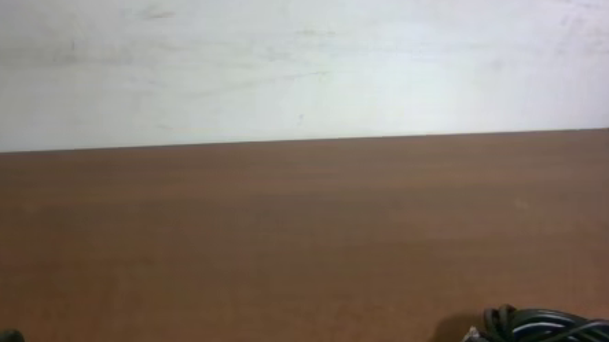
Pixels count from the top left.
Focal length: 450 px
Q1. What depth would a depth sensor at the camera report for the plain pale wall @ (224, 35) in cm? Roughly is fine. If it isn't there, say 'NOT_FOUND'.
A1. 57 cm.

